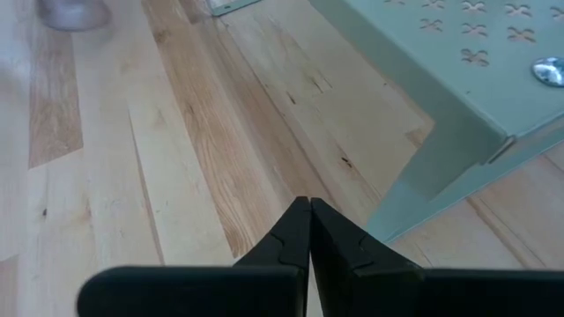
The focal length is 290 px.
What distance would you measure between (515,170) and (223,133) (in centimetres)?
21.9

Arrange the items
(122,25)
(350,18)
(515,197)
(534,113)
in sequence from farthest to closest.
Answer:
(122,25) > (515,197) > (350,18) > (534,113)

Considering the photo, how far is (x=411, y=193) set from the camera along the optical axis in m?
0.104

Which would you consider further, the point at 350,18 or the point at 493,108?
the point at 350,18

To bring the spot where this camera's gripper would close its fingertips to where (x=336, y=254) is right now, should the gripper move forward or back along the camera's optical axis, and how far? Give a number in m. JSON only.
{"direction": "back", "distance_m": 0.040}

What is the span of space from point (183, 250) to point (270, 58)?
19.2 centimetres

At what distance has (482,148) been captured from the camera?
7.0 cm

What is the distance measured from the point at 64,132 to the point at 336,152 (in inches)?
9.48

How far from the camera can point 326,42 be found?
286 mm

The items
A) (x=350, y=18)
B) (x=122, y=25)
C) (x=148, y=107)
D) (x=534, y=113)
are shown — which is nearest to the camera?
(x=534, y=113)

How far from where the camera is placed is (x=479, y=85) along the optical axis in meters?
0.070

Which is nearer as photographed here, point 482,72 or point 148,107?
point 482,72

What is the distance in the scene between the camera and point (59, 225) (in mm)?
210

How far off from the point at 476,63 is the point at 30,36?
45.9 centimetres

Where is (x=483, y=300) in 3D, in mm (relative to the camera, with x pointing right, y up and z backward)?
(26, -18, -37)

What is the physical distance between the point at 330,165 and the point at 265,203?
0.056 metres

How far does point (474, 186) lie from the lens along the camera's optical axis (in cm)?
19.7

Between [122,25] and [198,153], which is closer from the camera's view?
[198,153]

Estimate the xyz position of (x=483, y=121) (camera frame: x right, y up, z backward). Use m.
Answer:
(0.046, 0.009, -0.066)

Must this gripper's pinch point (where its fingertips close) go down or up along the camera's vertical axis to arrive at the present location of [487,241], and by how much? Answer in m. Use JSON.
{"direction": "down", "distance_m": 0.032}

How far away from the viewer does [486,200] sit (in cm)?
19.2

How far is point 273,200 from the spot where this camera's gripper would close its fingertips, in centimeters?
9.8

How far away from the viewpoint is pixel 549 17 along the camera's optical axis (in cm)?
8.0

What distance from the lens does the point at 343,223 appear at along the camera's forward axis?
0.082 meters

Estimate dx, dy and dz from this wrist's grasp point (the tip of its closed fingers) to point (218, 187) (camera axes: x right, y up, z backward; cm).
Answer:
(-5.9, -0.1, -10.5)

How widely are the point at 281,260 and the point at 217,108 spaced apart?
0.214 metres

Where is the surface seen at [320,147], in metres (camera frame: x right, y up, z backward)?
(0.029, 0.011, -0.225)
